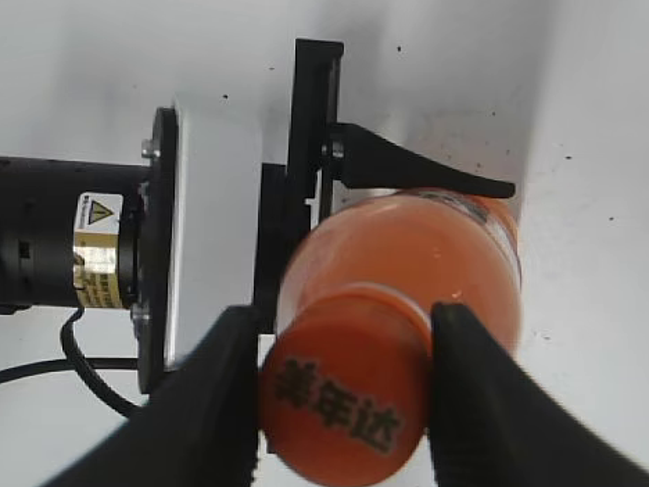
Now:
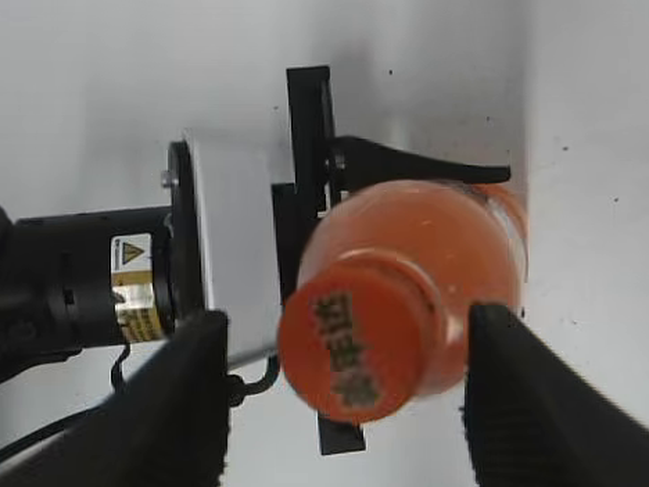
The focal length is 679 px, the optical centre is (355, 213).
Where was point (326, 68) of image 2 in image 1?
[340, 45]
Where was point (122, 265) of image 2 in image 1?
[87, 225]
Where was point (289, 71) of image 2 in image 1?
[298, 41]
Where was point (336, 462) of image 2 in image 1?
hidden
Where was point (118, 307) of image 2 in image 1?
[76, 268]
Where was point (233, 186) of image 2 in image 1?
[221, 163]
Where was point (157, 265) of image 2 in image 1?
[125, 231]
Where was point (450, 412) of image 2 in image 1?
hidden
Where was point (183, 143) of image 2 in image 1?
[172, 111]
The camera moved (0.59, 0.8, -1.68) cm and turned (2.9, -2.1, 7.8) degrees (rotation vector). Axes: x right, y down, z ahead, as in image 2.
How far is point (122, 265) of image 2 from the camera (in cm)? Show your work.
Match in image 1: (87, 225)
Lens distortion: small
With the camera's turn undone = (87, 225) rotated by (-2.9, 2.1, -7.8) degrees = (121, 293)
Parallax in y = 293 − 265 = 28 px
Pixels from centre = 293 − 213 = 80 px
Depth = (focal length × move down − pixels from centre × move ahead) / parallax = (679 × 0.8 − 80 × (-1.68)) / 28 = (543.2 − (-134.4)) / 28 = 677.6 / 28 = 24.2 cm
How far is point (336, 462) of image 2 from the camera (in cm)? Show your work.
Match in image 1: hidden, so can't triangulate
Estimated depth ≈ 38.9 cm
